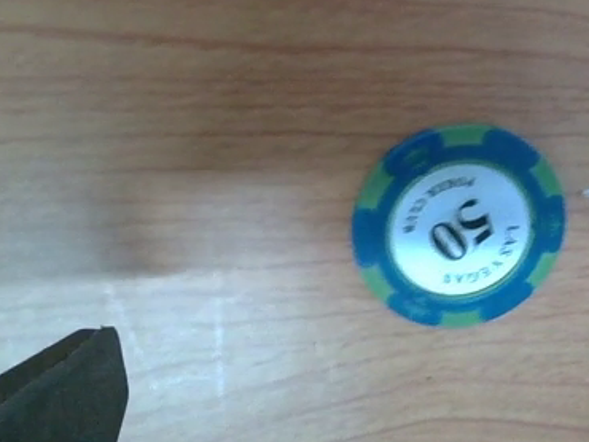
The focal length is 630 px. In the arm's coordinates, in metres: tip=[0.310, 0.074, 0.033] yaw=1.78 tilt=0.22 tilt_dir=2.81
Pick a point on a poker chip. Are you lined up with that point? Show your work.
Poker chip: pixel (457, 231)
Going straight down, the gripper lands at: (358, 290)
Error right in the image ≈ 0.018 m
Error up in the image ≈ 0.013 m
Image right, in the arm's axes = (cos(yaw), sin(yaw)) = (cos(1.78), sin(1.78)) = (-0.208, 0.978)
Image up, in the arm's axes = (-sin(yaw), cos(yaw)) = (-0.978, -0.208)
Move = error right × image right + error up × image up = 0.018 × (-0.208, 0.978) + 0.013 × (-0.978, -0.208) = (-0.016, 0.015) m
Goal = tip + move = (0.310, 0.074) + (-0.016, 0.015) = (0.294, 0.089) m
Distance to move = √((-0.016)² + 0.015²) = 0.022 m
Lined up (within 0.02 m)? 0.022 ≥ 0.02, so no
